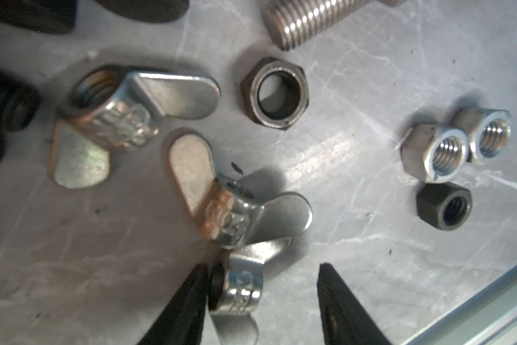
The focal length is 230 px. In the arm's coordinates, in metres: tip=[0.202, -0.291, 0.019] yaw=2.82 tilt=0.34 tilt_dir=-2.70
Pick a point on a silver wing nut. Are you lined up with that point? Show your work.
Silver wing nut: at (241, 291)
Spot straight below the gripper: (262, 279)
Gap right in the image ~ -0.011 m
Gap up in the image ~ 0.004 m
Image right, in the arm's axes = (cos(yaw), sin(yaw)) = (cos(2.82), sin(2.82)) = (-0.949, 0.316)
Image up, in the arm's axes = (-sin(yaw), cos(yaw)) = (-0.316, -0.949)
Move = gap right * image right + gap up * image up = -0.011 * (-0.949, 0.316) + 0.004 * (-0.316, -0.949) = (0.009, -0.007) m
New position = tip + move = (0.202, -0.291) + (0.009, -0.007) = (0.211, -0.298) m
Distance to move = sqrt(0.009**2 + (-0.007)**2) = 0.011 m
Lined up (within 0.02 m)? 0.011 < 0.02, so yes
